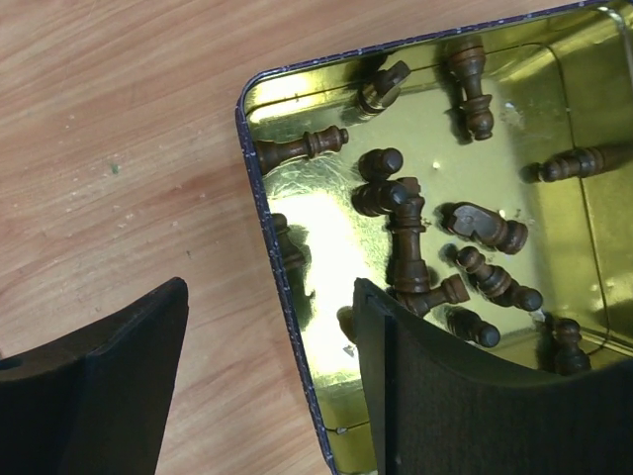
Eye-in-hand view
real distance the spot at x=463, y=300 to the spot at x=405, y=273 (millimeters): 32
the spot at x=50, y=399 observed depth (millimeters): 61
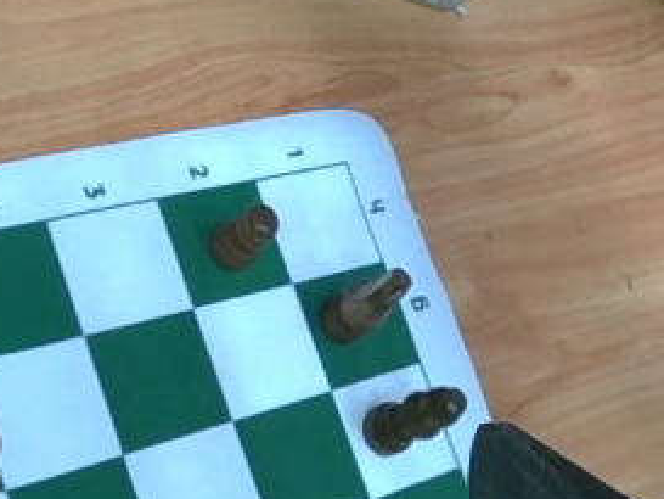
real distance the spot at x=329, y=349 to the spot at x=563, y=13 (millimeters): 198
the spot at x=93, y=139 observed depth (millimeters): 330
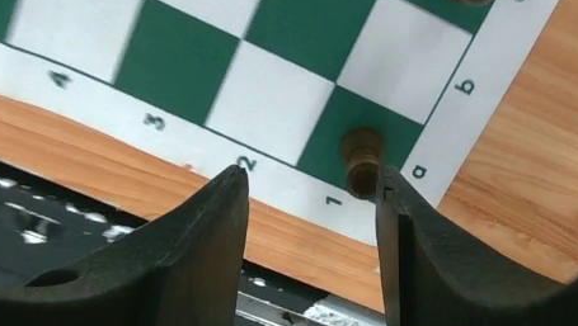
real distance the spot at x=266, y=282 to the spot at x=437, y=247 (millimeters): 154
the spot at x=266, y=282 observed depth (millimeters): 234
